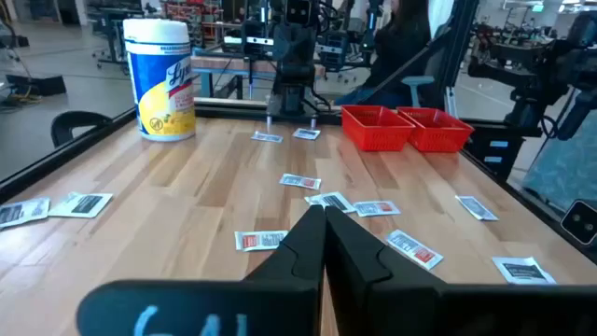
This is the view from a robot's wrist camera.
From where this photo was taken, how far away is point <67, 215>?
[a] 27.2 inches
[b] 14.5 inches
b
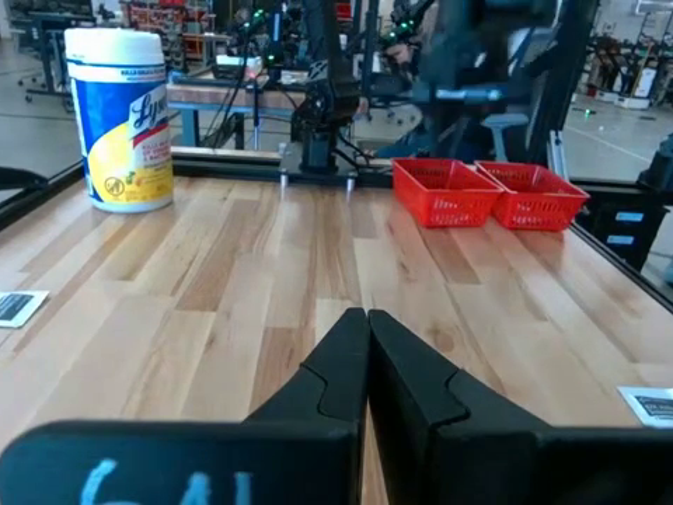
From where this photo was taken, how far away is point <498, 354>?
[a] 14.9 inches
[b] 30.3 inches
a
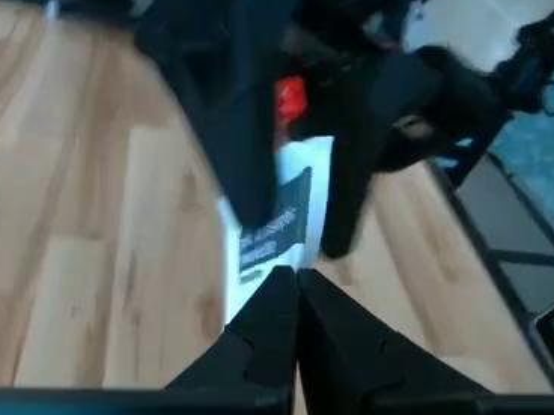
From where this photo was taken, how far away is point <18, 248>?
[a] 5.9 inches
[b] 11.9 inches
b
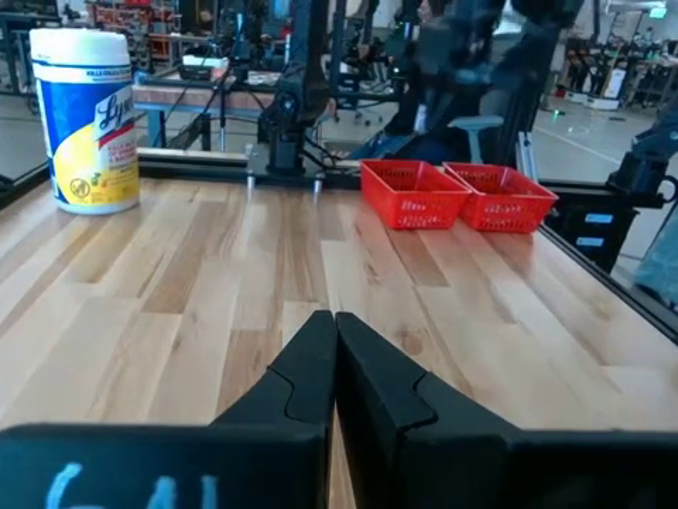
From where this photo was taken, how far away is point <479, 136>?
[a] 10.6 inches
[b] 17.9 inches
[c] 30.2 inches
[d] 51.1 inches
c
